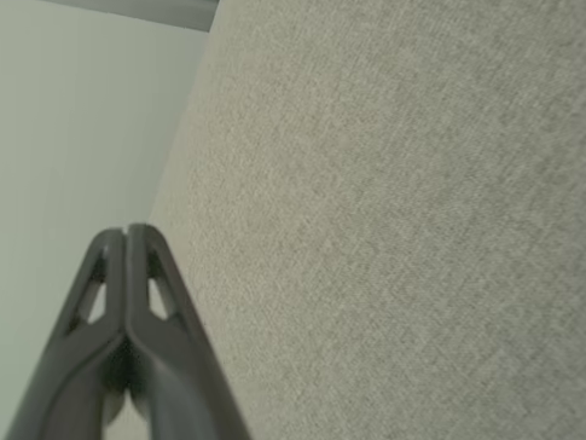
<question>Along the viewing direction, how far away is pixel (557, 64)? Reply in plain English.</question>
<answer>In camera coordinates, pixel (557, 64) has a depth of 0.174 m.</answer>
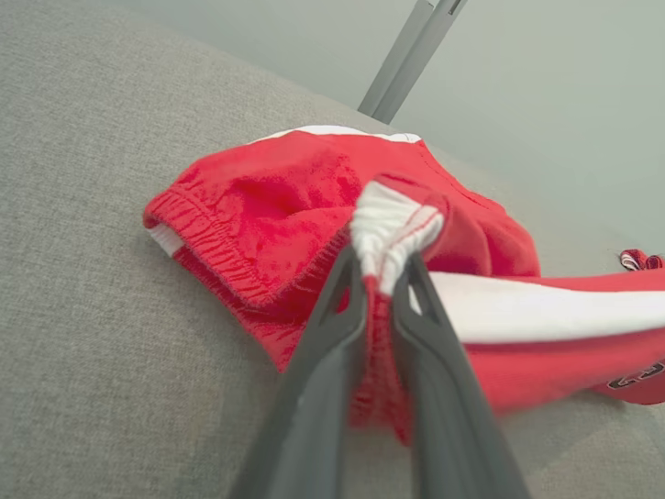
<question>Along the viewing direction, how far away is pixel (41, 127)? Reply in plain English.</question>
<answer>In camera coordinates, pixel (41, 127) has a depth of 0.234 m.</answer>
